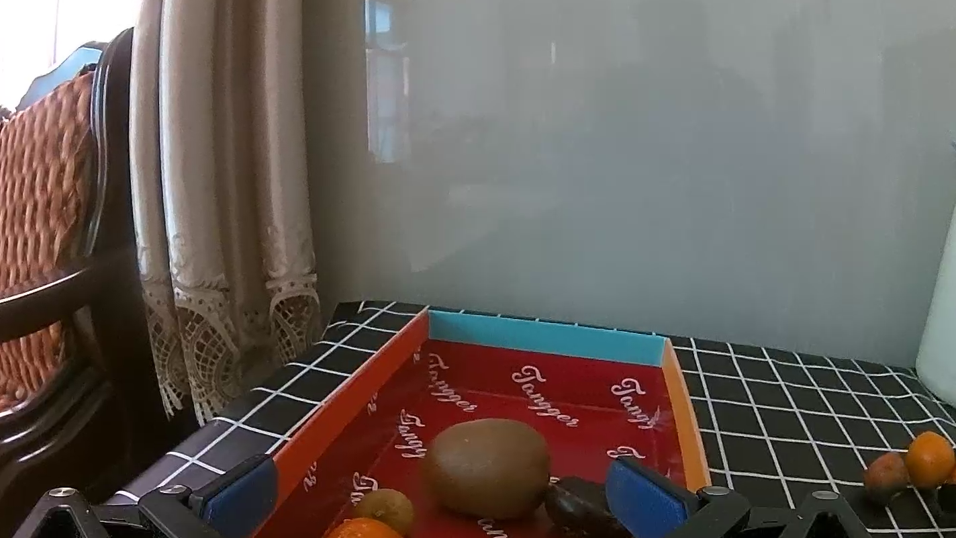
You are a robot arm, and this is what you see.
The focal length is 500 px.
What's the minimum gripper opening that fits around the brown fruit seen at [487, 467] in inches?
2.3 inches
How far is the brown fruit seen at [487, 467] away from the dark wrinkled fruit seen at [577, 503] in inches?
1.7 inches
